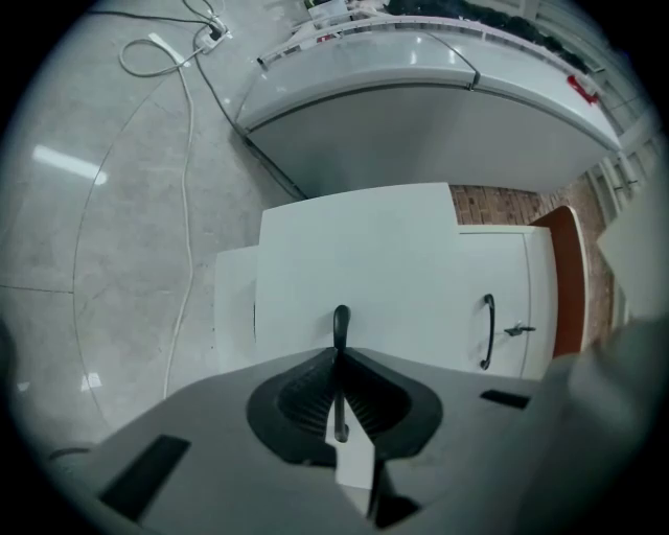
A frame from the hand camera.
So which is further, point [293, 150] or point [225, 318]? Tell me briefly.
Comparing point [293, 150] with point [225, 318], the object at greater depth is point [293, 150].
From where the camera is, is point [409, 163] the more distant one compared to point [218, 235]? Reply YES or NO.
YES
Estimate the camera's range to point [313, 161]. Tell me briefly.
In this image, the depth of point [313, 161] is roughly 53 centimetres.
